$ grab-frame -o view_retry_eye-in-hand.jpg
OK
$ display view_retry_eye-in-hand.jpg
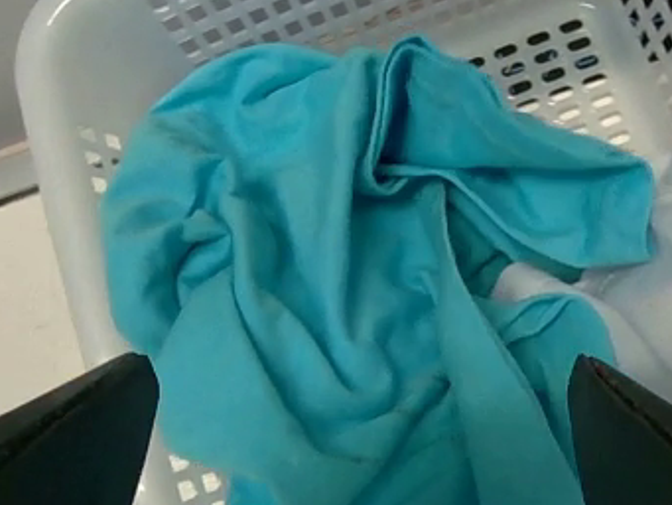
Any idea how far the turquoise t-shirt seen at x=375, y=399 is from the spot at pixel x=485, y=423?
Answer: Approximately 3.5 centimetres
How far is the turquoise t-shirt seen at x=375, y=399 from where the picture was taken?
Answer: Approximately 23.7 centimetres
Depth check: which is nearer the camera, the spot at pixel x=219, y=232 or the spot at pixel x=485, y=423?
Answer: The spot at pixel x=485, y=423
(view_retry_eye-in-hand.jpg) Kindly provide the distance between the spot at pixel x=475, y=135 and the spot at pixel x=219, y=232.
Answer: Approximately 9.3 centimetres
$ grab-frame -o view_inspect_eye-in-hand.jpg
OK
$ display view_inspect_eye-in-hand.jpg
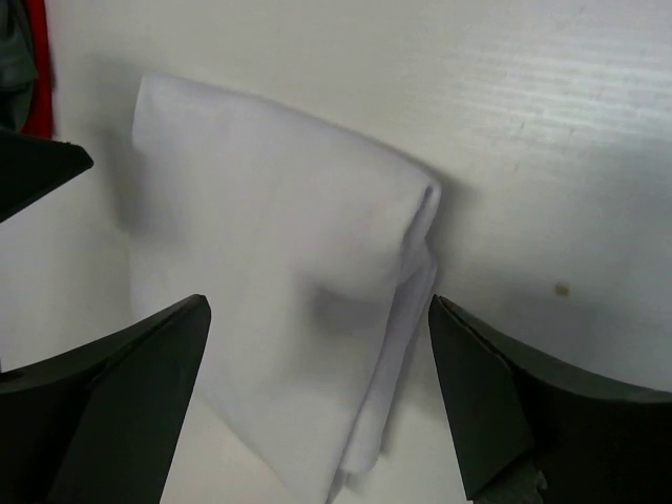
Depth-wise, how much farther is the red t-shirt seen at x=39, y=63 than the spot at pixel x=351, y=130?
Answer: Approximately 15.9 centimetres
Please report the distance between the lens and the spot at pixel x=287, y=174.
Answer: Approximately 24.4 centimetres
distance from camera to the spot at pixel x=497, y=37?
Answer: Approximately 16.7 centimetres
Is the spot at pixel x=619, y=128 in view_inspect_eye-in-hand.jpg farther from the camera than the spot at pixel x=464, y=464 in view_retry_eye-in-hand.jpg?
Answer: No
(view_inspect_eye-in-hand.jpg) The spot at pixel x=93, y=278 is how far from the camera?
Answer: Approximately 41.9 centimetres
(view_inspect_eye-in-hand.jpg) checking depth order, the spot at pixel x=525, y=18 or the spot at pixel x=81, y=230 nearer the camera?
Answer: The spot at pixel x=525, y=18
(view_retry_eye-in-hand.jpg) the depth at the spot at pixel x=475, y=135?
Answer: Approximately 26.5 centimetres
